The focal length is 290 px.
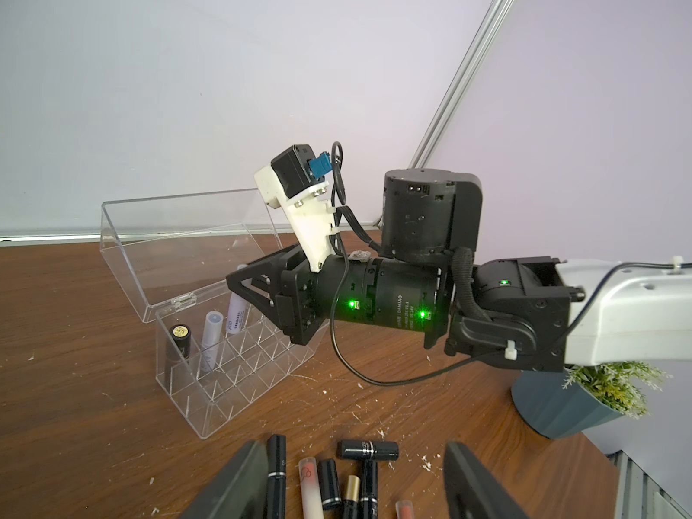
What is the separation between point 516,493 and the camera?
37.6 cm

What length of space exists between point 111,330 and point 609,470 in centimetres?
79.8

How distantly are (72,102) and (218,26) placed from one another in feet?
0.643

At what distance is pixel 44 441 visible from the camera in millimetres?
246

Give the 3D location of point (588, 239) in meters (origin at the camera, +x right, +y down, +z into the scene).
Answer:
(0.452, -0.033, 0.538)

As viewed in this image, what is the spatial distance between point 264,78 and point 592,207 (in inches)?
23.79

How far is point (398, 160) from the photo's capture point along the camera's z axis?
30.74 inches

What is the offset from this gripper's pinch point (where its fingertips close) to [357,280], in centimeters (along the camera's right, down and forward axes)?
(0.8, -4.0, 14.5)

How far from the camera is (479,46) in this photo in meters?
0.654

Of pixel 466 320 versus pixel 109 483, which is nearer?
pixel 466 320

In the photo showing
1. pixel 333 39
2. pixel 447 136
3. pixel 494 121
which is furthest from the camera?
pixel 447 136

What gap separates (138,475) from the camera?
0.822 feet

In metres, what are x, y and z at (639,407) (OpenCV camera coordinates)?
(0.425, 0.199, 0.399)

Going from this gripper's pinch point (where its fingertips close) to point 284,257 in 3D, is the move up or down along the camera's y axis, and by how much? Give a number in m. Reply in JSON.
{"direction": "up", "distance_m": 0.057}

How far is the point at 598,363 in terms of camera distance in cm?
18.8

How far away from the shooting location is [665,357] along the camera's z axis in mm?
178

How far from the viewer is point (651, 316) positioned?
173 millimetres

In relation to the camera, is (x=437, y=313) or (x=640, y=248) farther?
(x=640, y=248)

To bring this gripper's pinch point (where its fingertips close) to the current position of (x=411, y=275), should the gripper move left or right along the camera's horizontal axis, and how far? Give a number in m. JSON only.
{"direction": "right", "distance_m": 0.050}

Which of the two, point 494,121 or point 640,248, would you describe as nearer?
point 640,248

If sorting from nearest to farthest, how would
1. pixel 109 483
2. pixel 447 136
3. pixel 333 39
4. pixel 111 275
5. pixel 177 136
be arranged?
1. pixel 109 483
2. pixel 111 275
3. pixel 177 136
4. pixel 333 39
5. pixel 447 136

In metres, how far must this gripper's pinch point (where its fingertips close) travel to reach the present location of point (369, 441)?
0.284

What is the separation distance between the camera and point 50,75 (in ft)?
1.132

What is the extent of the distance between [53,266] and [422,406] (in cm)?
52.8

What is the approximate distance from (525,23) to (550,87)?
13.3cm

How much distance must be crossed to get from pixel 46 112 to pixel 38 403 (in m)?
0.306

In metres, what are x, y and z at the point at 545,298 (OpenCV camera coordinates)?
(0.127, 0.024, 0.182)
